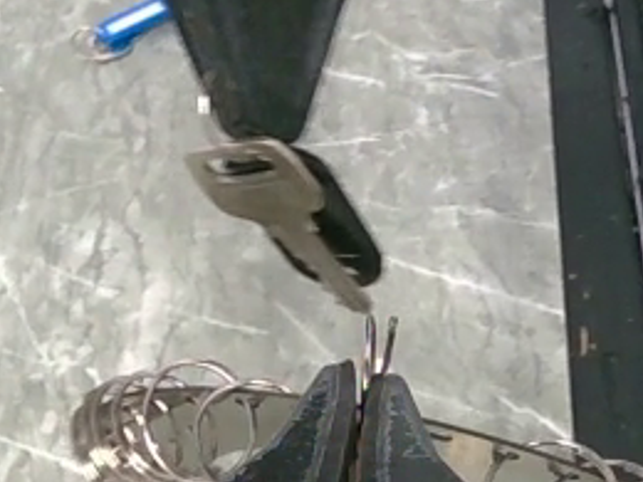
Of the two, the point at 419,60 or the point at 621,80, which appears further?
the point at 419,60

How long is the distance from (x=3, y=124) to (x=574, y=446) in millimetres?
319

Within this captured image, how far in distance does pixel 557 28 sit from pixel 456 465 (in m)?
0.228

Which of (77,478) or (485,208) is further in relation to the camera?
(485,208)

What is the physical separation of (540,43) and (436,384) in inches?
7.24

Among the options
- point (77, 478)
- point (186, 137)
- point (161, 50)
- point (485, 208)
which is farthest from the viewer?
point (161, 50)

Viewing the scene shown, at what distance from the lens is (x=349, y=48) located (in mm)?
479

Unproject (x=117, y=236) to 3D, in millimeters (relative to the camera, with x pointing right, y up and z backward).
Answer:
(-90, 2, -440)

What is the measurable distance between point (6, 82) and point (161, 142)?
0.102 metres

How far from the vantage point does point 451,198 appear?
416mm

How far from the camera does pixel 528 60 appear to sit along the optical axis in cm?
45.2

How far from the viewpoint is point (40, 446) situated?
38.8 cm

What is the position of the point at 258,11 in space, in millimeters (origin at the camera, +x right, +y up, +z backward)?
(-10, 39, -170)

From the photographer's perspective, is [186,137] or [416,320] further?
[186,137]

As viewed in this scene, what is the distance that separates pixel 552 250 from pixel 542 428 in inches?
3.10

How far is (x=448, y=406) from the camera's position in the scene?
0.362 m

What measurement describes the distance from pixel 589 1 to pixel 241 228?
0.673 feet

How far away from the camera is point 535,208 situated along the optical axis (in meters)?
0.404

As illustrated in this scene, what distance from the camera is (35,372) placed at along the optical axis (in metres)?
0.408

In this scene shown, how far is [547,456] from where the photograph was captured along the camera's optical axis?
1.107 feet

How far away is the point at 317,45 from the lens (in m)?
0.181

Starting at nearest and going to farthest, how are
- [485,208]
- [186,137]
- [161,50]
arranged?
[485,208] → [186,137] → [161,50]

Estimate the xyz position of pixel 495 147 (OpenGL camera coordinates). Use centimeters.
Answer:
(7.8, 4.2, -42.7)
